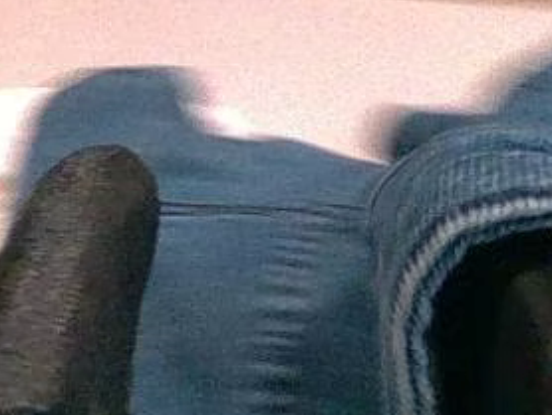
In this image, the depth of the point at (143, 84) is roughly 38 centimeters.
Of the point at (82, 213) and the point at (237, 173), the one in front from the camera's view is the point at (82, 213).
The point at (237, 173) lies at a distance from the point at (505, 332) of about 27 centimeters.
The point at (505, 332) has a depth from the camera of 7 centimeters.
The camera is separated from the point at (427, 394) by 8 centimeters.
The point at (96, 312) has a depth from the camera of 7 centimeters.
